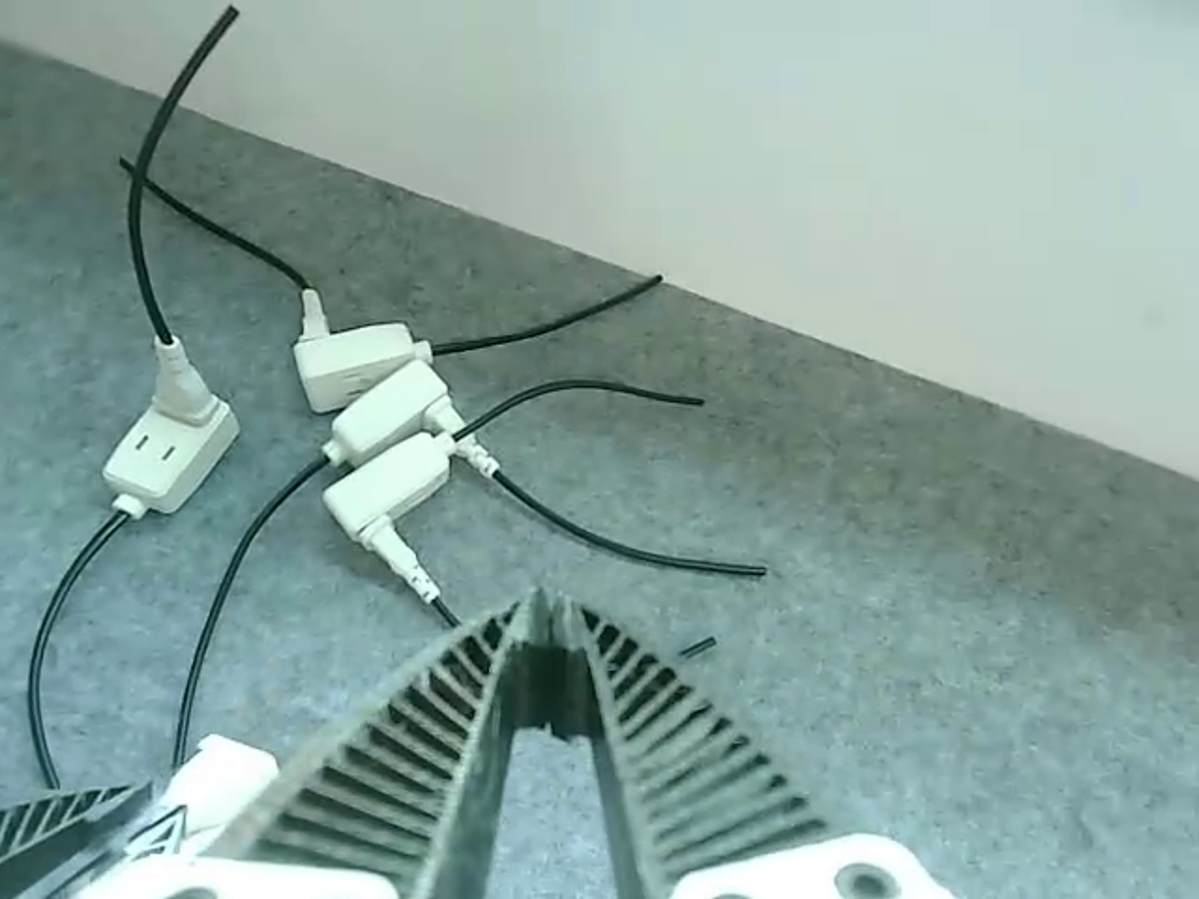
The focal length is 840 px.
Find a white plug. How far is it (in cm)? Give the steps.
Pixel: (340, 366)
Edges: (337, 409), (366, 326)
Span in pixels = √((366 - 337)² + (409 - 326)²) = 88 px
True span ≈ 3.9 cm
Distance from the camera = focal length × true span / span in pixels = 840 × 3.9 / 88 = 37.2 cm
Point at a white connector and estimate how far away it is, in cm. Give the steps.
Pixel: (163, 457)
Edges: (145, 509), (201, 377)
Span in pixels = √((201 - 145)² + (509 - 377)²) = 143 px
True span ≈ 5.7 cm
Distance from the camera = focal length × true span / span in pixels = 840 × 5.7 / 143 = 33.5 cm
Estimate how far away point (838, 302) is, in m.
0.412
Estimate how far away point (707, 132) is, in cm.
36.1
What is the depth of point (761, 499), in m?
0.388
